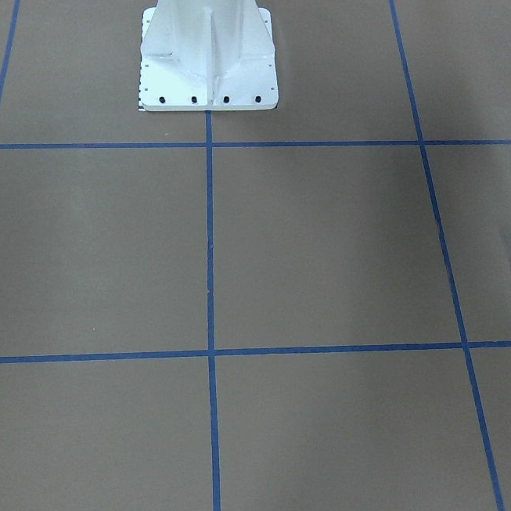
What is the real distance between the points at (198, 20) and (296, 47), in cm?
26.4
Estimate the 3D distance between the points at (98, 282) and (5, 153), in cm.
31.3
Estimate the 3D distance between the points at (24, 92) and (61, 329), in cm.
48.7
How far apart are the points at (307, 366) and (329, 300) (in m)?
0.120
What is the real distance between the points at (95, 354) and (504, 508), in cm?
63.0
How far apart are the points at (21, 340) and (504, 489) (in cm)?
74.3
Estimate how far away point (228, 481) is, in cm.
75.3
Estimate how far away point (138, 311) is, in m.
0.855
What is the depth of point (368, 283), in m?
0.893
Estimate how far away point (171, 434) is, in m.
0.781
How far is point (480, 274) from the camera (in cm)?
91.4
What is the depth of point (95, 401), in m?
0.796
